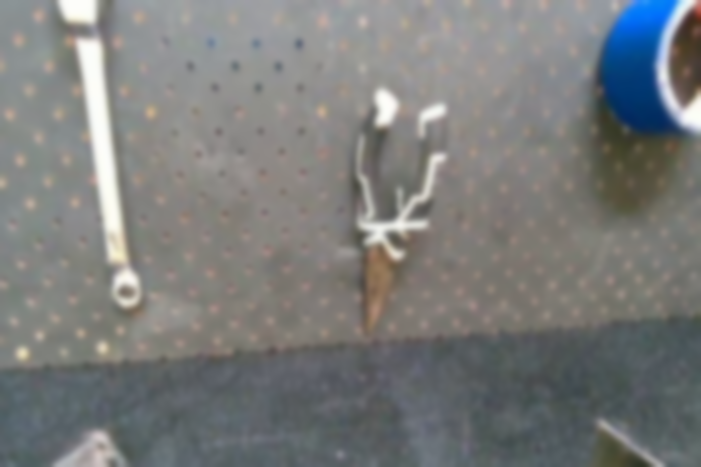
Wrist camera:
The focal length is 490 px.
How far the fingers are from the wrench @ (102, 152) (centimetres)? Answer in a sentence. Measured at the fingertips, my distance to the wrench @ (102, 152) is 26.5 cm.
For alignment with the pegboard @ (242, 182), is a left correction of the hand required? yes
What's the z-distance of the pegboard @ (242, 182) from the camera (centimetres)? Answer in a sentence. From where the picture was taken, the pegboard @ (242, 182) is about 31.8 cm away.
